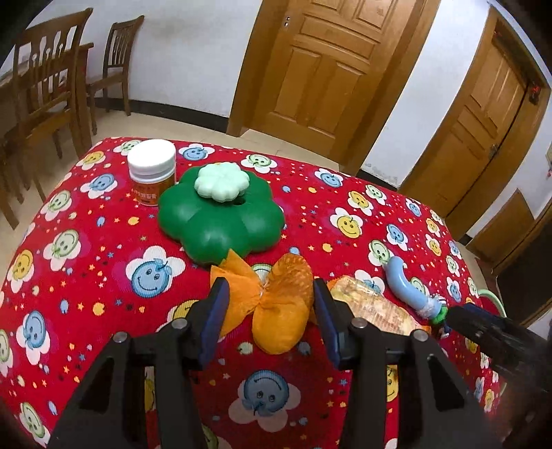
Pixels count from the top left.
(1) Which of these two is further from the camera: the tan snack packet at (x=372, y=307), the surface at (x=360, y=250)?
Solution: The surface at (x=360, y=250)
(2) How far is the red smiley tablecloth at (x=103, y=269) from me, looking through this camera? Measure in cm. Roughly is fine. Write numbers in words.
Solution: Eleven centimetres
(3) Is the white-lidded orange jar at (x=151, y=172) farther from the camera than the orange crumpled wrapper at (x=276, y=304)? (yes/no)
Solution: Yes
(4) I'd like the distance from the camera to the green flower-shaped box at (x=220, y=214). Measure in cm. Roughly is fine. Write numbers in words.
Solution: Fourteen centimetres
